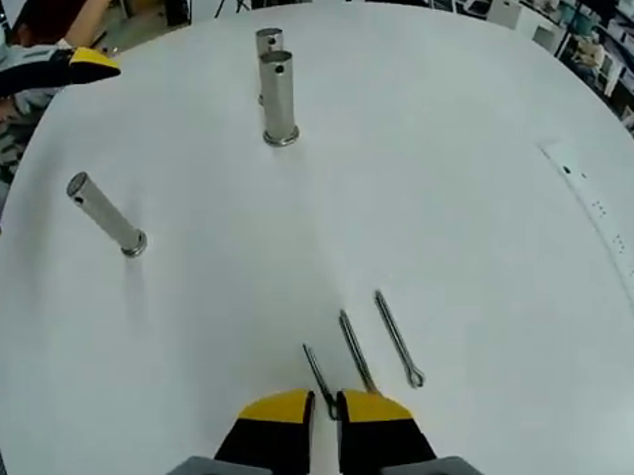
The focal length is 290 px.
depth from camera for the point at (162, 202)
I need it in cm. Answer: Around 17.5 cm
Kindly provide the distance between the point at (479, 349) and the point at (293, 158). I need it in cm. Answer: Around 17.0 cm
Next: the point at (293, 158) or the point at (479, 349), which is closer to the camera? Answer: The point at (479, 349)
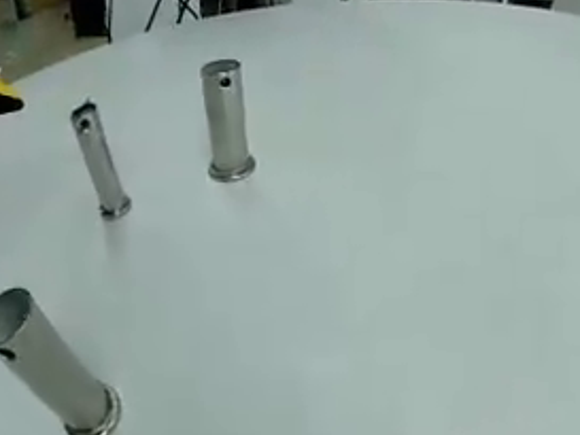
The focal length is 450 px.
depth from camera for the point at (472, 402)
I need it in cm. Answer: Around 15.1 cm
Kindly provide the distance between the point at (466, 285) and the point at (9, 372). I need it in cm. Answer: Around 21.9 cm
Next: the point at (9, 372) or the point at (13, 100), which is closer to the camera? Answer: The point at (9, 372)
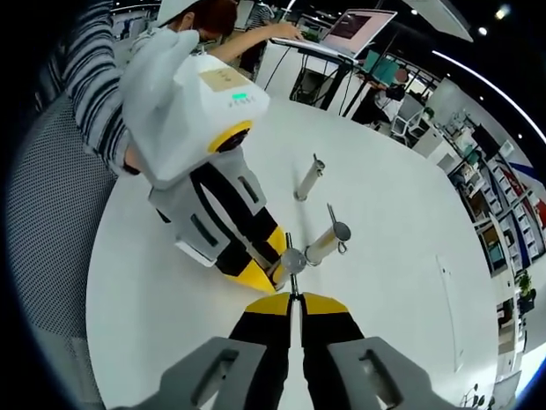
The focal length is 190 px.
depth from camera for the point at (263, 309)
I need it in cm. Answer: Around 8.3 cm
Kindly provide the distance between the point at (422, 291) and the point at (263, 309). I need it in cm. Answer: Around 29.9 cm
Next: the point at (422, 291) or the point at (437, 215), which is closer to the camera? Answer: The point at (422, 291)
